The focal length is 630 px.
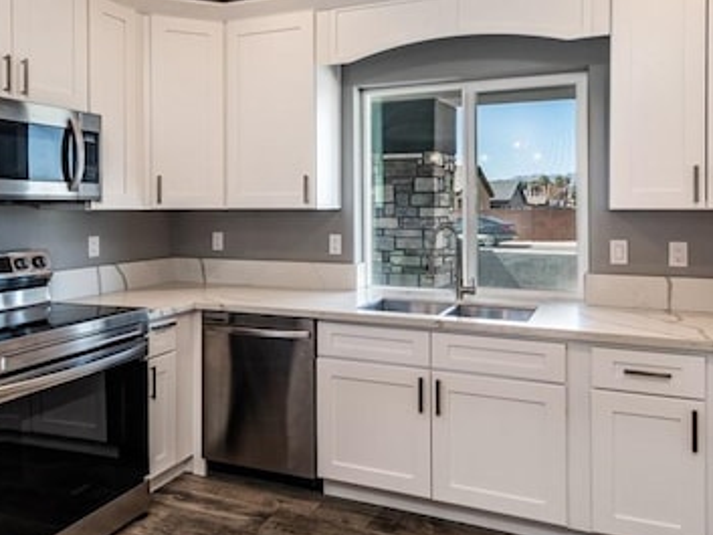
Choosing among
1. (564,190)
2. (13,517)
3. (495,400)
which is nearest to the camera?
(13,517)

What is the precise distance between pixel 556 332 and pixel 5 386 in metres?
2.01

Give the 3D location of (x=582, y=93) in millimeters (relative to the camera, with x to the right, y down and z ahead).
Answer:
(1108, -857, 3086)

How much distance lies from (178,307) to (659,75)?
2.37m

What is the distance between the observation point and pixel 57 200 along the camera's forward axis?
2.70 m

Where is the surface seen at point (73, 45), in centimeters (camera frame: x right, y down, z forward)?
(-128, -101, 278)

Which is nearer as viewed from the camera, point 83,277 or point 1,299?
point 1,299

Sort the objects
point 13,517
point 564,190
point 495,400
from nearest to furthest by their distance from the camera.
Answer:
point 13,517, point 495,400, point 564,190

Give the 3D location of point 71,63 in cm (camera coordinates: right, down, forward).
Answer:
(-129, -93, 278)

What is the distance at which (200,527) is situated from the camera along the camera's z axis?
9.15ft

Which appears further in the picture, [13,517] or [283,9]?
[283,9]

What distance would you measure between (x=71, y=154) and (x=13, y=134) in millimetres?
282

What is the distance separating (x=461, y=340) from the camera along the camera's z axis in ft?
8.89

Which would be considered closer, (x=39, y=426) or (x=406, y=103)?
(x=39, y=426)

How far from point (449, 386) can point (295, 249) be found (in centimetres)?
138

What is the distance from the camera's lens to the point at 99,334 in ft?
8.33

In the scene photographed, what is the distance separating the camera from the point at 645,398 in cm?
243

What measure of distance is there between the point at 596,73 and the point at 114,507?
2891 millimetres

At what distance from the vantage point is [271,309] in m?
3.03

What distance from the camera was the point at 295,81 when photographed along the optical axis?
327cm

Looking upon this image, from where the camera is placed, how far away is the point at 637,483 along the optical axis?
2.48 m

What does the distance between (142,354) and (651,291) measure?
231 centimetres

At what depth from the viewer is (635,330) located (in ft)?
8.15
